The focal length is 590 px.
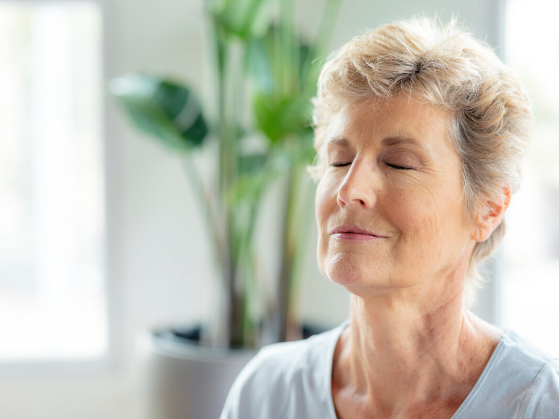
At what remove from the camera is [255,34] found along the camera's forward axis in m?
2.20

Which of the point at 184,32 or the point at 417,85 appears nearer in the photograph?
the point at 417,85

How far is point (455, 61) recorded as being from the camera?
101cm

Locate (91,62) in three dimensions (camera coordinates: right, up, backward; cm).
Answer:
(-97, 76, -306)

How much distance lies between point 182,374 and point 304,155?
2.95 ft

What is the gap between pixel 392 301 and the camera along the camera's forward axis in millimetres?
1041

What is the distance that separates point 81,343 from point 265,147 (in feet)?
4.94

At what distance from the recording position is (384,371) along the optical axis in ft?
3.59

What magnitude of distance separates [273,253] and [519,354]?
1946 millimetres

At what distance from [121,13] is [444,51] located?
2.24 metres

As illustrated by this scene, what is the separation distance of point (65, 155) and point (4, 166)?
32cm

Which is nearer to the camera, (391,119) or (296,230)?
(391,119)

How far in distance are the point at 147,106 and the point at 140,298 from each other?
1.21 meters

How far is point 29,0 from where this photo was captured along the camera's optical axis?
2.94 metres

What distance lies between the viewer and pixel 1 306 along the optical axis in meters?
3.15

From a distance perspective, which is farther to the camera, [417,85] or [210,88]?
[210,88]

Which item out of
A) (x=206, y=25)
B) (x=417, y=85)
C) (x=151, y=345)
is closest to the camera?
(x=417, y=85)

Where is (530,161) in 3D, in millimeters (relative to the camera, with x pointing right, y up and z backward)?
(1070, 204, -2527)

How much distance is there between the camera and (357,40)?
1087 mm

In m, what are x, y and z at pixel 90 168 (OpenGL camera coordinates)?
(-0.99, 0.21, -3.08)

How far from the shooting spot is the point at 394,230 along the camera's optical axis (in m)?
0.99

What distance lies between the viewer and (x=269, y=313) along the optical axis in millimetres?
2424

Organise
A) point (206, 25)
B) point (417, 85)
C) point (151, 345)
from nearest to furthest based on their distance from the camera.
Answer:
point (417, 85) → point (151, 345) → point (206, 25)
